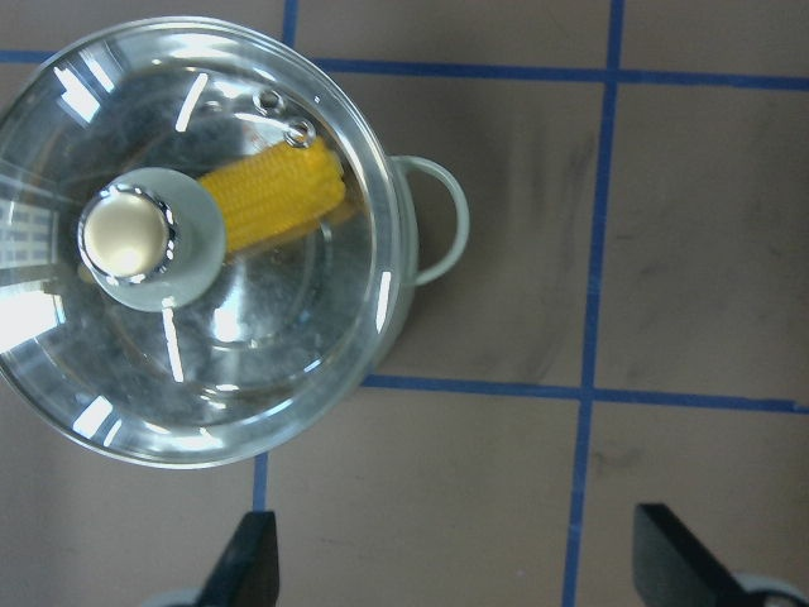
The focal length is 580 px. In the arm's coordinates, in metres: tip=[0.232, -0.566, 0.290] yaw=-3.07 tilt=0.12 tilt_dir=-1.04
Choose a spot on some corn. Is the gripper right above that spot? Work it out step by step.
Corn: pixel (273, 192)
Spot straight below the gripper: (445, 386)
Error right in the picture ≈ -0.101 m
Error up in the picture ≈ 0.130 m
Picture right, in the arm's axes = (cos(yaw), sin(yaw)) = (cos(-3.07), sin(-3.07)) = (-0.997, -0.072)
Picture up, in the arm's axes = (-sin(yaw), cos(yaw)) = (0.072, -0.997)
Move = error right · picture right + error up · picture up = -0.101 · (-0.997, -0.072) + 0.130 · (0.072, -0.997) = (0.110, -0.122) m
Goal = tip + move = (0.232, -0.566) + (0.110, -0.122) = (0.342, -0.688) m
Distance to move = √(0.110² + (-0.122)²) = 0.164 m
Lined up (within 0.02 m)? 0.164 ≥ 0.02, so no
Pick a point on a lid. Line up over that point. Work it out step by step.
Lid: pixel (172, 350)
Spot straight below the gripper: (445, 386)
Error right in the picture ≈ -0.184 m
Error up in the picture ≈ 0.033 m
Picture right, in the arm's axes = (cos(yaw), sin(yaw)) = (cos(-3.07), sin(-3.07)) = (-0.997, -0.072)
Picture up, in the arm's axes = (-sin(yaw), cos(yaw)) = (0.072, -0.997)
Move = error right · picture right + error up · picture up = -0.184 · (-0.997, -0.072) + 0.033 · (0.072, -0.997) = (0.186, -0.020) m
Goal = tip + move = (0.232, -0.566) + (0.186, -0.020) = (0.418, -0.586) m
Distance to move = √(0.186² + (-0.020)²) = 0.187 m
Lined up before the move (within 0.02 m)? 0.187 ≥ 0.02, so no
